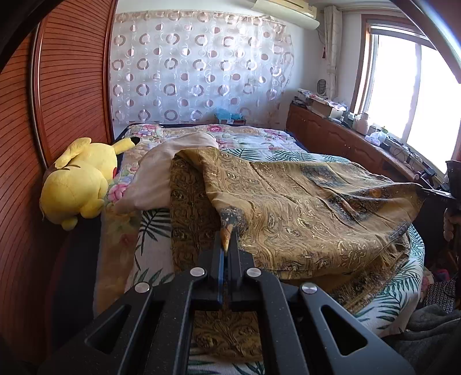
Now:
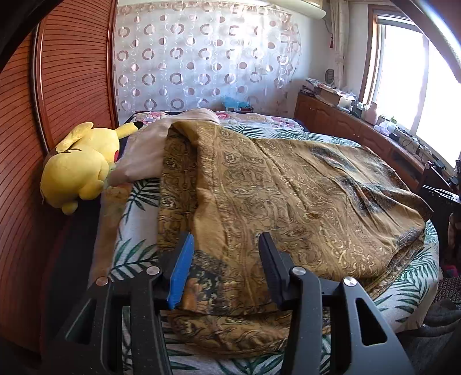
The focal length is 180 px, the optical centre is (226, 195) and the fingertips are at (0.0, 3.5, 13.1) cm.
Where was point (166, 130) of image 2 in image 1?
[169, 158]
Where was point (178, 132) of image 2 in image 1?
[181, 159]
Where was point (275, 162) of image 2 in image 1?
[269, 183]
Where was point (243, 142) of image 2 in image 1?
[241, 163]
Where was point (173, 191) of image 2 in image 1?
[183, 223]
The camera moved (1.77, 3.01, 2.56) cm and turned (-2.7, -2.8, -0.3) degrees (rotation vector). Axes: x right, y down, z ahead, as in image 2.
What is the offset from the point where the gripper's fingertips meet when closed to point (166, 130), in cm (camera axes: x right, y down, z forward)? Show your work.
Match in image 1: (169, 158)
Lens distortion: too large to triangulate
Estimated depth ≈ 29.4 cm
Right of the camera ≈ -10.8 cm
Down from the camera ≈ -11.5 cm
Offset = (right, down, depth) − fingertips = (-10.8, -11.5, 29.4) − (0.0, 3.5, 13.1) = (-10.8, -15.0, 16.3) cm
Would the fingertips close on that exact spot? no
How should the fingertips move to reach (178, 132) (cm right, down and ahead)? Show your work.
Match in image 1: (181, 159)
Lens distortion: too large to triangulate
Estimated depth ≈ 28.1 cm
Right of the camera ≈ -8.1 cm
Down from the camera ≈ -10.5 cm
Offset = (right, down, depth) − fingertips = (-8.1, -10.5, 28.1) − (0.0, 3.5, 13.1) = (-8.1, -14.0, 15.0) cm
Would the fingertips close on that exact spot? no
